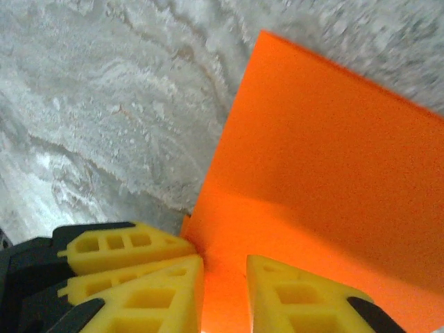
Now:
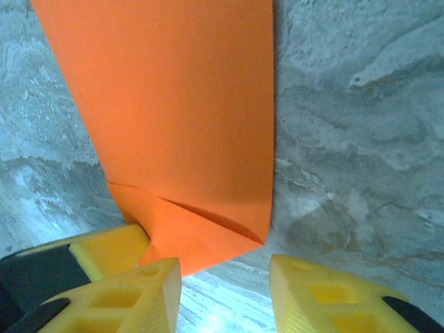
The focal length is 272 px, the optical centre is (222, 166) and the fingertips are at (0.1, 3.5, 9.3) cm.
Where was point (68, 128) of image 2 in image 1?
[157, 164]
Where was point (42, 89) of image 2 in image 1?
[145, 118]
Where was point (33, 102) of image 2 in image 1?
[121, 119]
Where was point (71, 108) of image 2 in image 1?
[176, 153]
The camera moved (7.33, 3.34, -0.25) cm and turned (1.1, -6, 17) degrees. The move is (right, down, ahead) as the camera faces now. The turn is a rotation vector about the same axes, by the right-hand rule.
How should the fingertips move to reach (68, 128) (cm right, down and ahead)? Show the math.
In image 1: (157, 164)
Lens distortion: small
Without the rotation = (157, 164) rotated by (-1.1, 6, -17) degrees = (189, 184)
Shift in x = 189 - 68 = 121 px
Pixels from centre = 189 - 222 = -33 px
Depth = (focal length * move right - pixels from centre * move ahead) / shift = (272 * 7.33 - (-33) * (-0.25)) / 121 = (1993.76 - 8.25) / 121 = 1985.51 / 121 = 16.4 cm
Right of the camera = (x - centre x) * depth / focal length = (68 - 222) * 16.4 / 272 = -9.3 cm
Down from the camera = (y - centre y) * depth / focal length = (128 - 166) * 16.4 / 272 = -2.3 cm
Offset = (right, down, depth) - fingertips = (-9.3, -2.3, 16.4) - (0.1, 3.5, 9.3) = (-9.4, -5.8, 7.1) cm
If I closed now, would that point be between the fingertips? no
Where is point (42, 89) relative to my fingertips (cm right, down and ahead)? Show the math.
In image 1: (145, 118)
Lens distortion: small
Without the rotation = (145, 118) rotated by (-1.1, 6, -17) degrees = (165, 144)
Shift in x = 165 - 42 = 123 px
Pixels from centre = 165 - 222 = -57 px
Depth = (focal length * move right - pixels from centre * move ahead) / shift = (272 * 7.33 - (-57) * (-0.25)) / 123 = (1993.76 - 14.25) / 123 = 1979.51 / 123 = 16.1 cm
Right of the camera: about -10.8 cm
Down from the camera: about -4.7 cm
Offset = (right, down, depth) - fingertips = (-10.8, -4.7, 16.1) - (0.1, 3.5, 9.3) = (-10.9, -8.2, 6.8) cm
If I closed now, would that point be between the fingertips? no
